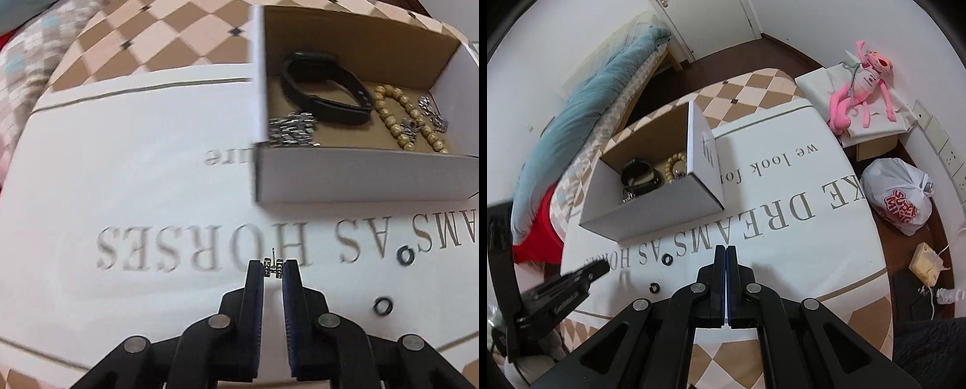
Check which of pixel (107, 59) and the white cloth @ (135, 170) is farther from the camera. pixel (107, 59)
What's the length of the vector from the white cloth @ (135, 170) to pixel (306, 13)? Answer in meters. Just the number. 0.165
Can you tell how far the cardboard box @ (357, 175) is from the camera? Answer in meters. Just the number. 0.133
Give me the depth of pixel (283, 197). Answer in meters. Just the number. 0.164
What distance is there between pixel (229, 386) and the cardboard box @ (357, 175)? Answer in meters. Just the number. 0.143
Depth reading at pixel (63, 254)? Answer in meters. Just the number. 0.170
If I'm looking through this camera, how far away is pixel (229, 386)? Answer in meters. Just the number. 0.134
